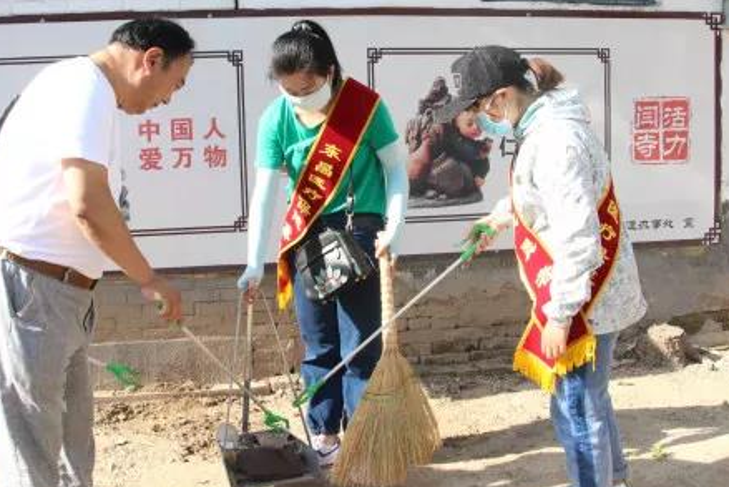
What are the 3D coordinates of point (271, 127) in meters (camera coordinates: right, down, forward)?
(-0.38, -0.48, 3.77)

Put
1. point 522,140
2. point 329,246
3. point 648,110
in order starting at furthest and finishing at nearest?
point 648,110
point 329,246
point 522,140

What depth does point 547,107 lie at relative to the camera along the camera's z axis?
3.03 m

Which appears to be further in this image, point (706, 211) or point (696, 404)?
point (706, 211)

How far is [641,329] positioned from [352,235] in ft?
9.08

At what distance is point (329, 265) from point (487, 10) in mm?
2366

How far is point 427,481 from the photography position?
395 centimetres

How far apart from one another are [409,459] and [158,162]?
2.29 m

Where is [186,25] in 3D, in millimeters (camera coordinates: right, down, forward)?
(-979, -1199, 5016)

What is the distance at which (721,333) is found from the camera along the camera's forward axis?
6067mm

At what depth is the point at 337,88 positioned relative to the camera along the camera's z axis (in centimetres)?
370

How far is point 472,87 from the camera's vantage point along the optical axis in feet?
9.98

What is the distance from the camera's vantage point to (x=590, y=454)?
10.4 feet

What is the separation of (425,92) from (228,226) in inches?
54.1

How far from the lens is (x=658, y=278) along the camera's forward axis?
5.90 m

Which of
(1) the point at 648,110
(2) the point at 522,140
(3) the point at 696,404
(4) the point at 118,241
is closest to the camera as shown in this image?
(4) the point at 118,241

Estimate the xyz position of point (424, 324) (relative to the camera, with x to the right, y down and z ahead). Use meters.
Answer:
(0.36, 0.49, 5.55)

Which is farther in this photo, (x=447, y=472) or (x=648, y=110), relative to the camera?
(x=648, y=110)

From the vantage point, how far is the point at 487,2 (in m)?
5.43

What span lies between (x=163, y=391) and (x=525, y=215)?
9.19 feet

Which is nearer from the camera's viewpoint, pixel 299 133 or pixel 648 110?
pixel 299 133

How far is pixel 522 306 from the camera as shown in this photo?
5687mm

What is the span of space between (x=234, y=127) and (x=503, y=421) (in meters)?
2.15
